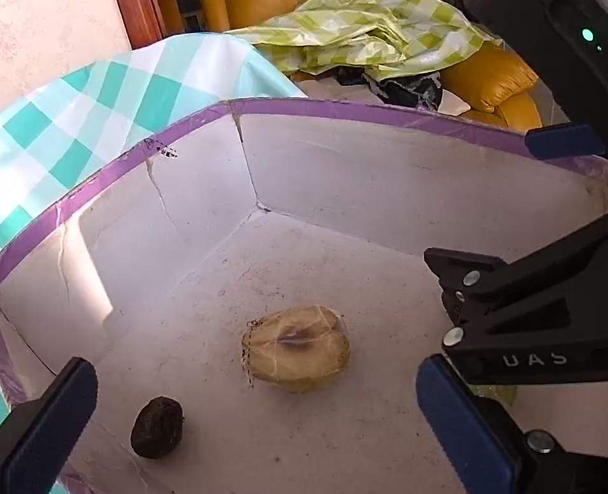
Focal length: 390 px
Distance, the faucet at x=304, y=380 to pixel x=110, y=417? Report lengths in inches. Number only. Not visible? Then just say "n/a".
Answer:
n/a
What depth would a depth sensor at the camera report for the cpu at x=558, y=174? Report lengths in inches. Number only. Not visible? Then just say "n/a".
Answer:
n/a
